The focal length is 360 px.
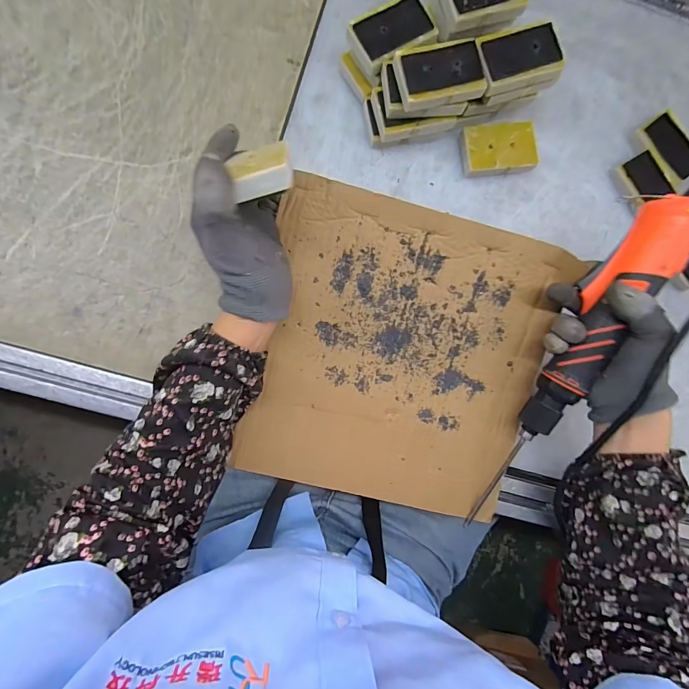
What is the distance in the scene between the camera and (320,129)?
0.408 metres

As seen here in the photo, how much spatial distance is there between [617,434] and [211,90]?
528mm

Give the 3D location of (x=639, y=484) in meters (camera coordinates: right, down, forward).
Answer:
(0.253, 0.120, 0.314)

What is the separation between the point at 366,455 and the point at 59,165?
43.3cm

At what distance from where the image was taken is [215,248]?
250mm

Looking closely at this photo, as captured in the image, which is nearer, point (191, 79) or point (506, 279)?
point (506, 279)

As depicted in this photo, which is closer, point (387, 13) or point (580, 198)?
point (387, 13)

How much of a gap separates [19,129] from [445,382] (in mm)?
502

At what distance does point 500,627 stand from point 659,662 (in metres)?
1.053

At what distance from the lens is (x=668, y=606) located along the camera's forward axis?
0.289m

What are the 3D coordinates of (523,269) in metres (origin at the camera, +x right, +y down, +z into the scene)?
(0.170, -0.071, 0.348)

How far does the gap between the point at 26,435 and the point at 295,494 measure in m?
1.026

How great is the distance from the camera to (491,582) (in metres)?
1.132

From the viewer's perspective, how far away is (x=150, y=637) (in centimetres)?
20.4

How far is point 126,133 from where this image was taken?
381 millimetres

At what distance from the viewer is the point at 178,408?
0.286 metres

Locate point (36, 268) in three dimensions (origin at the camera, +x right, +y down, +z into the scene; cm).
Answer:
(-30.8, -7.6, 36.5)

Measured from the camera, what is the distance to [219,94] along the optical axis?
1.289 feet

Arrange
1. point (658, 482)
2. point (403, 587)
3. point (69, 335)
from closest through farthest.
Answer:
point (658, 482) < point (69, 335) < point (403, 587)

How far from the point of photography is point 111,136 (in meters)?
0.378

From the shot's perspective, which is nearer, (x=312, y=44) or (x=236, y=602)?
(x=236, y=602)

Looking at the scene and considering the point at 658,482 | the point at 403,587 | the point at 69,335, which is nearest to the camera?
the point at 658,482

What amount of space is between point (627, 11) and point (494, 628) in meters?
1.428
